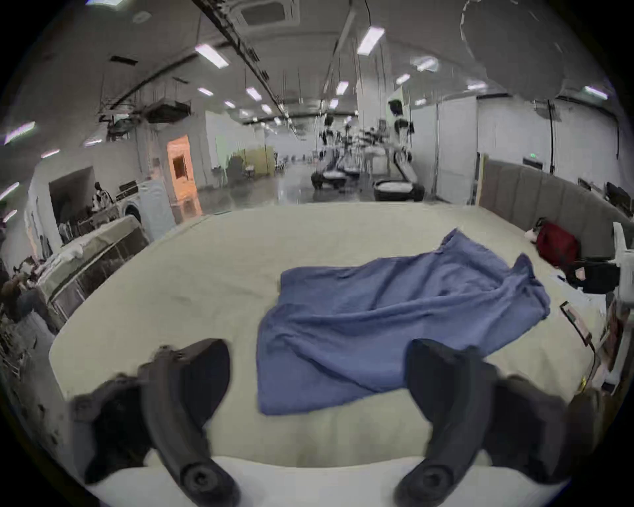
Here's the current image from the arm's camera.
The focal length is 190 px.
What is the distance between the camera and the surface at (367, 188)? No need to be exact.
It's 372 cm away.

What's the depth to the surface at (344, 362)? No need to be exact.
That's 23 cm.

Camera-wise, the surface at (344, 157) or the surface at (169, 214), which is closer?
The surface at (169, 214) is nearer.

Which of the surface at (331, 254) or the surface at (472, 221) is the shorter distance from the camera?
The surface at (331, 254), I think.

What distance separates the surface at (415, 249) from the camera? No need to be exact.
Looks like 51 cm.

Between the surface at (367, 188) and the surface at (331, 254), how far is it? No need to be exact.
About 365 cm apart.

